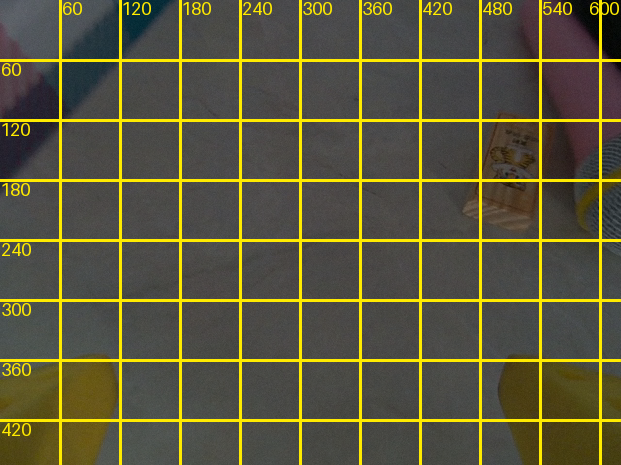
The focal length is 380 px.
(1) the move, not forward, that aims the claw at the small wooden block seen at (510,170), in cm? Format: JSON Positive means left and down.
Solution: {"left_cm": -9.5, "down_cm": -2.2}
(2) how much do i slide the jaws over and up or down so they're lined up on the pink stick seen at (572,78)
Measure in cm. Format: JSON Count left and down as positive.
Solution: {"left_cm": -13.2, "down_cm": -5.9}
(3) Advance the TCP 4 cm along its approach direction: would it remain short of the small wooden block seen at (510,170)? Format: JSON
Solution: {"answer": true}
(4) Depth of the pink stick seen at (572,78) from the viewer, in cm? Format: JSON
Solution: {"answer_cm": 18.6}
